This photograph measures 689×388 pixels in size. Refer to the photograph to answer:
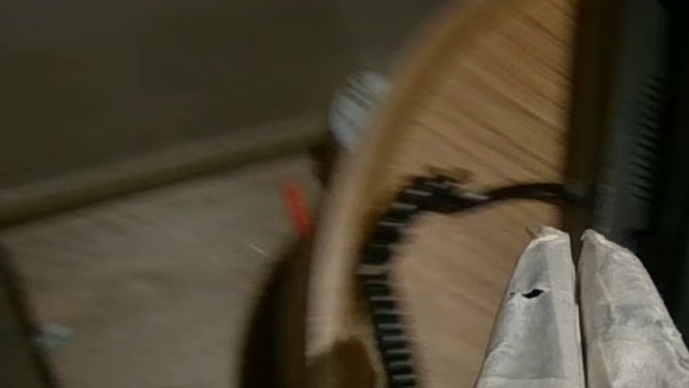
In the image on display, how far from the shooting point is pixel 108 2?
445 millimetres

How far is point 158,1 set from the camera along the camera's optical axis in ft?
1.511

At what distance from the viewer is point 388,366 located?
0.308 m

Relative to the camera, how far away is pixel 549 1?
35.3cm

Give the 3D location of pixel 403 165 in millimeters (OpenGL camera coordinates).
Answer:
(26, 12, -331)

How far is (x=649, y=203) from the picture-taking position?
0.303 meters

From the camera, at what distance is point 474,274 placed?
1.061ft

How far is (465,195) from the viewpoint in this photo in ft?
1.086

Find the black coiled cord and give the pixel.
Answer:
(393,334)

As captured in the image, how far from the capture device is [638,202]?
0.302 m

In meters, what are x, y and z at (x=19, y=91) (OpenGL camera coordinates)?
(-0.181, 0.056, -0.506)
